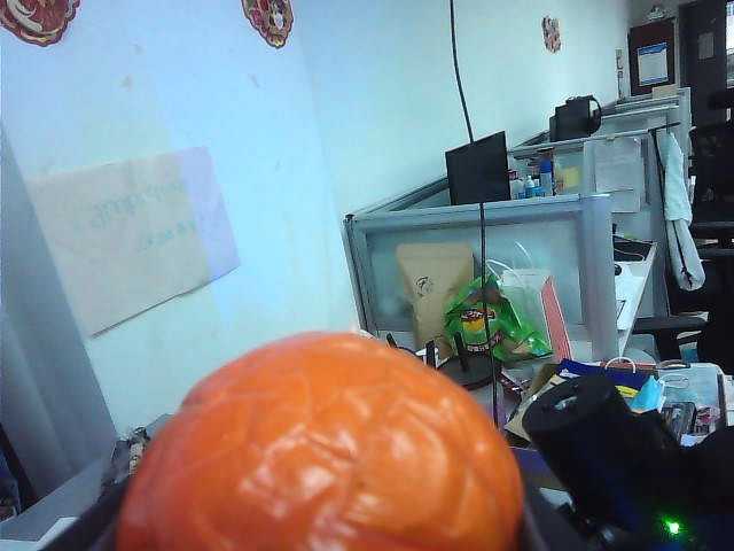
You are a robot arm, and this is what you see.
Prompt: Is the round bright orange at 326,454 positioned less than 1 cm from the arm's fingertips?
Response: No.

